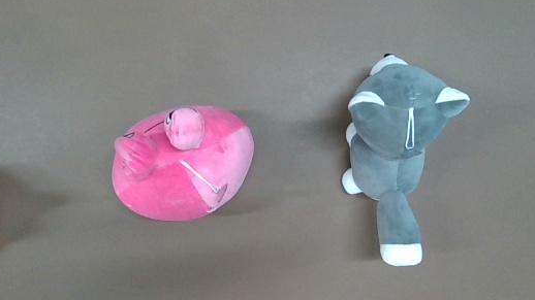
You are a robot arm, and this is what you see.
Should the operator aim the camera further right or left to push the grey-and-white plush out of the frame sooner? left
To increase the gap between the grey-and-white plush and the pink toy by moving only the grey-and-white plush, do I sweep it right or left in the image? right
